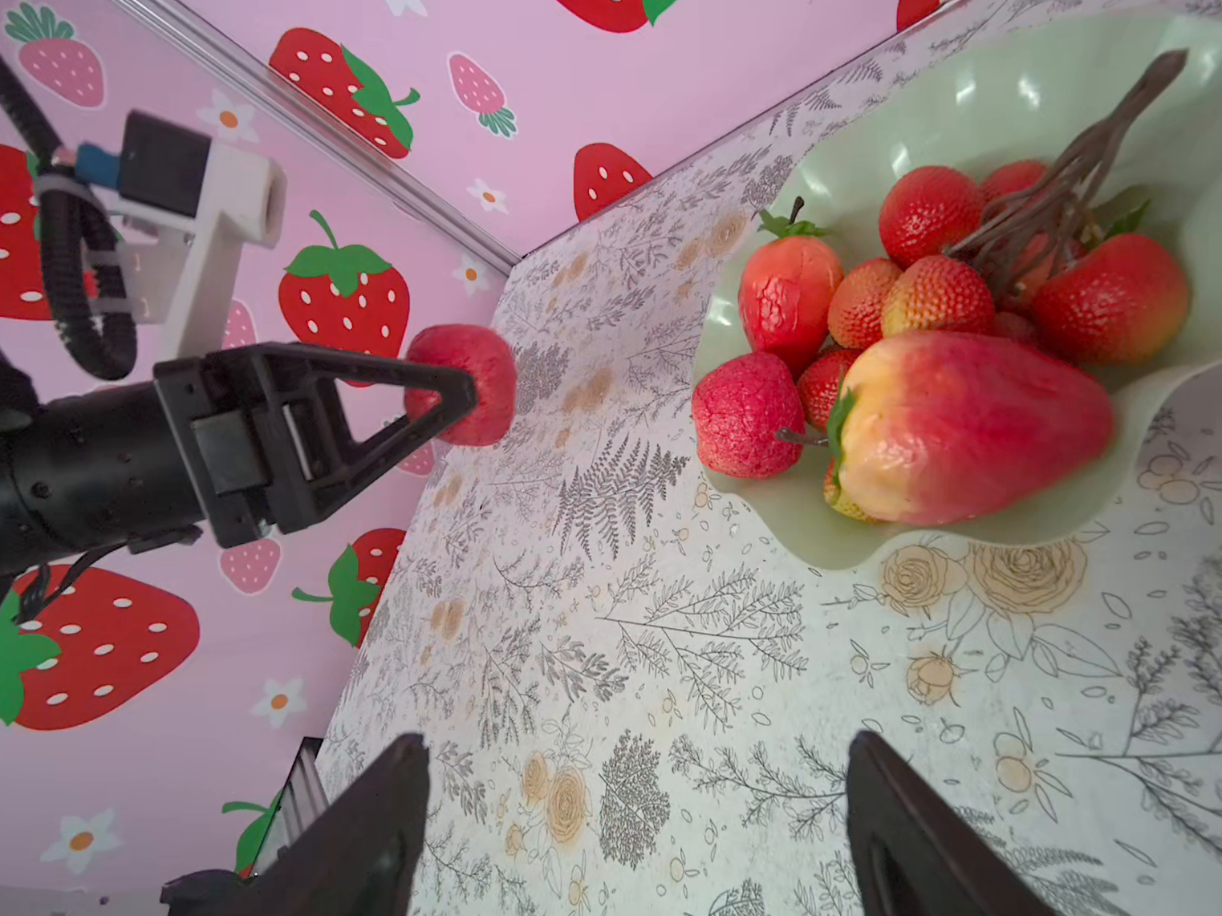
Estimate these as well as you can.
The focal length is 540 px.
<question>To centre the strawberry located at column 359, row 573 in the frame, would a left or right pan of the camera help? Format: JSON</question>
<answer>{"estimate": "left"}</answer>
<question>Would the rough red round fruit located at column 744, row 402 need a longer hook than the strawberry located at column 359, row 573 to pull it in to the camera? Format: JSON</question>
<answer>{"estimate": "no"}</answer>
<question>If you numbered the rough red round fruit located at column 744, row 402 and the strawberry located at column 359, row 573 from left to right, which would get number 1: the rough red round fruit located at column 744, row 402 or the strawberry located at column 359, row 573? Format: JSON</question>
<answer>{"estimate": "the strawberry"}</answer>
<question>If the photo is revealed on screen with an upward wipe, which of the strawberry located at column 359, row 573 or the rough red round fruit located at column 744, row 402 shows up first? Format: JSON</question>
<answer>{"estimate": "the strawberry"}</answer>
